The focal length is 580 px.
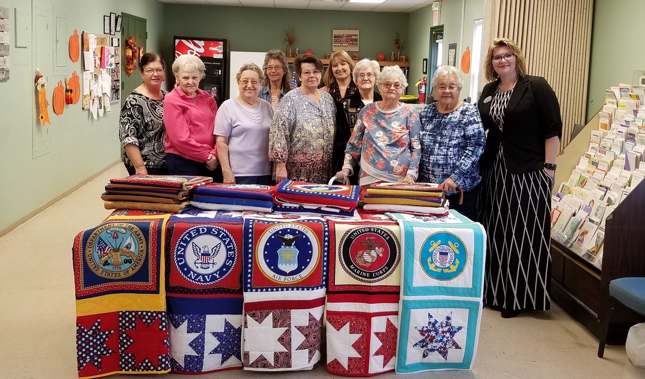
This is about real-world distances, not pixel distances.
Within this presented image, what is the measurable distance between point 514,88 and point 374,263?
1.46 m

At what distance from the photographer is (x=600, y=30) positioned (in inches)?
188

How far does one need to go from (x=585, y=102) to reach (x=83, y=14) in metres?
5.45

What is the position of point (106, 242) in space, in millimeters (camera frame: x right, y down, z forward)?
(-909, 223, 2445)

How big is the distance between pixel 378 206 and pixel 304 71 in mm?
1039

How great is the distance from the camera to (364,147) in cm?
328

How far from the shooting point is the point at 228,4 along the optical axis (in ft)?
36.3

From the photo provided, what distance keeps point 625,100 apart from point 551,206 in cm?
84

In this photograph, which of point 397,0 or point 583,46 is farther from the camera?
point 397,0

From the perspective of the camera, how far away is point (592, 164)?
3.77m

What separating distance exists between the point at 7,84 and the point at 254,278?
340 cm

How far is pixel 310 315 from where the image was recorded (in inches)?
101

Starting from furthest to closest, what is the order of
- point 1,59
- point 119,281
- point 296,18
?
point 296,18, point 1,59, point 119,281

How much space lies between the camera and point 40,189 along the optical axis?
5566 mm

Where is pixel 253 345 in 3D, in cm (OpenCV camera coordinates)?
(-30, 68, 254)

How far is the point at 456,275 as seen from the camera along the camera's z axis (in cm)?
258

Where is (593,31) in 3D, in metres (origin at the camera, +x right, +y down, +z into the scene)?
(2.28, -1.33, 4.88)

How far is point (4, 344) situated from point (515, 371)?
2.50m

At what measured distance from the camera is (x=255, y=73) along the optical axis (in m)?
3.31

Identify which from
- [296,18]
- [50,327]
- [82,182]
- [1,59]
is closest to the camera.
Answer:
[50,327]

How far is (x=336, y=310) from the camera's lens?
256cm

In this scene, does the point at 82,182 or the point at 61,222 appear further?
the point at 82,182

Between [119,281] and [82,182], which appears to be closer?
[119,281]
